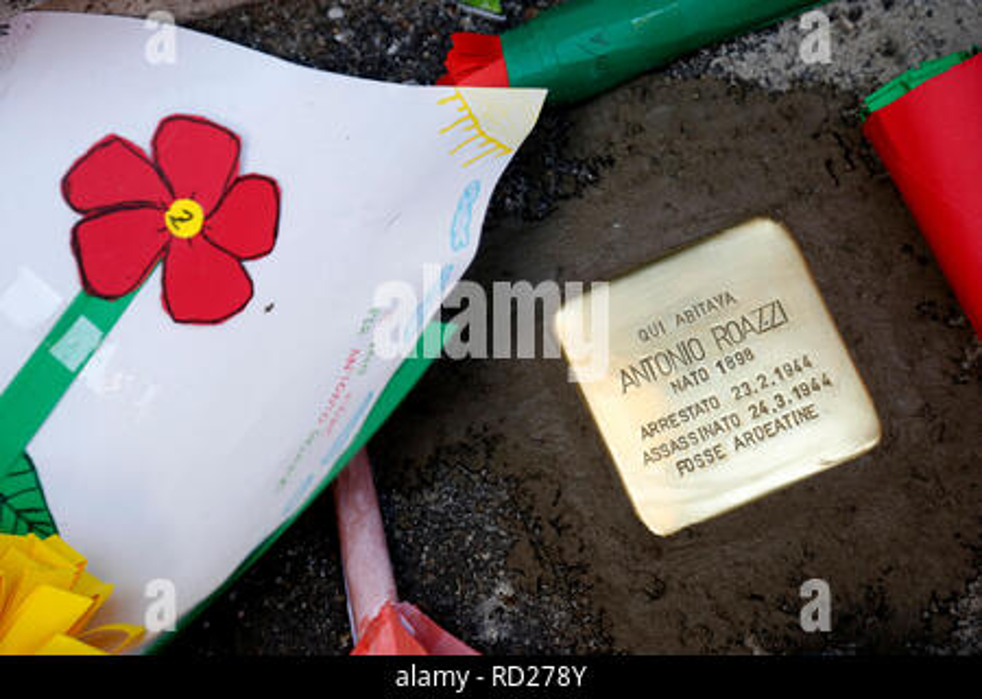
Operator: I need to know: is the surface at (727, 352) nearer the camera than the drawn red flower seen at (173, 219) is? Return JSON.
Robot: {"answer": false}
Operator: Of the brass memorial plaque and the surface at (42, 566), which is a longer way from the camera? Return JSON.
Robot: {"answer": "brass memorial plaque"}
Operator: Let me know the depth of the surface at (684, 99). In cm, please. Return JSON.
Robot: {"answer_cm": 43.6}
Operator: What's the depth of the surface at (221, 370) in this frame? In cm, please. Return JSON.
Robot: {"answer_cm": 38.1}
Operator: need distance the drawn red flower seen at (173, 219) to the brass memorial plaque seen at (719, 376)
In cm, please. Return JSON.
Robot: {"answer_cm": 22.5}
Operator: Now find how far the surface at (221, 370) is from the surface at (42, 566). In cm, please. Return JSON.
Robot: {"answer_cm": 9.0}
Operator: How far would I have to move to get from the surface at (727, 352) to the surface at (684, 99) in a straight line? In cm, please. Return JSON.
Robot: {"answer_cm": 10.8}
